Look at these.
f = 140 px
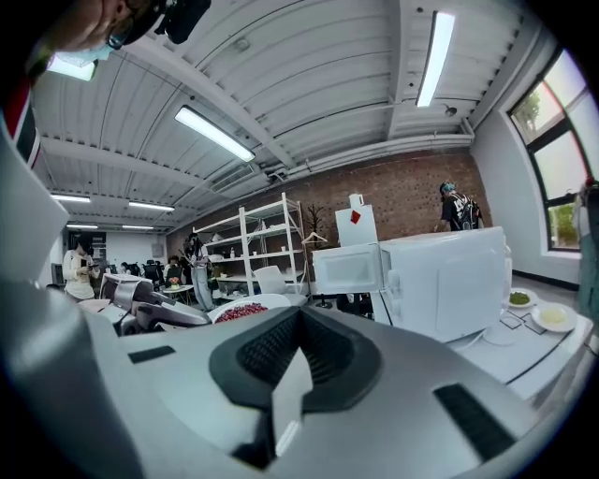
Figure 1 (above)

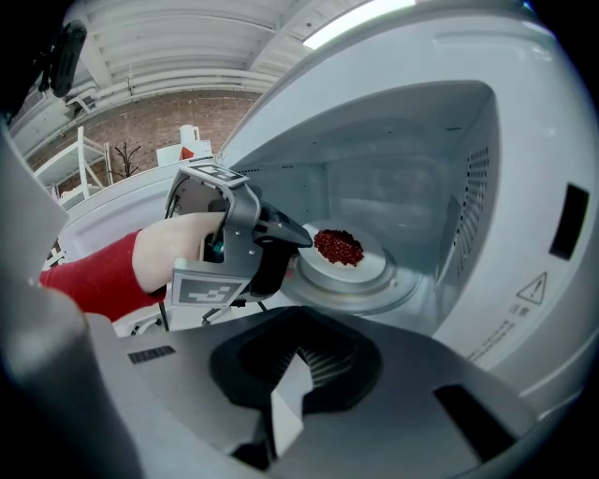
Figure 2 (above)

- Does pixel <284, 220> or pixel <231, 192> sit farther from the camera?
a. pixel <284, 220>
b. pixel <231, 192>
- a
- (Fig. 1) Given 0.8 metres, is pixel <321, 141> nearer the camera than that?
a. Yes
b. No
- b
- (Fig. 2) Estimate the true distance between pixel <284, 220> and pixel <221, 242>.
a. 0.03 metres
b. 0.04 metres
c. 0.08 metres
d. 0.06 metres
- c
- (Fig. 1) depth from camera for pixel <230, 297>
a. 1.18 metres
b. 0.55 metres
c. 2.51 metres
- c
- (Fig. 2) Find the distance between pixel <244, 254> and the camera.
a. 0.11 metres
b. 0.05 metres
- a
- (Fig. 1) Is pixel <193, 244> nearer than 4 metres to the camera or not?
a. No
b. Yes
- b
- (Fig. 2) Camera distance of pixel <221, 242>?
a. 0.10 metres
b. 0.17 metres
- a
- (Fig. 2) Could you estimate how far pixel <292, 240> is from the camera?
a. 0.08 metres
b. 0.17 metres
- b
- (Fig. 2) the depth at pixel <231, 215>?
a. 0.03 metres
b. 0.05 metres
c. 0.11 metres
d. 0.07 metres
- c
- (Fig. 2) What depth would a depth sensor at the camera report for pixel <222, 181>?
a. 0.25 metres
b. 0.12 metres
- b
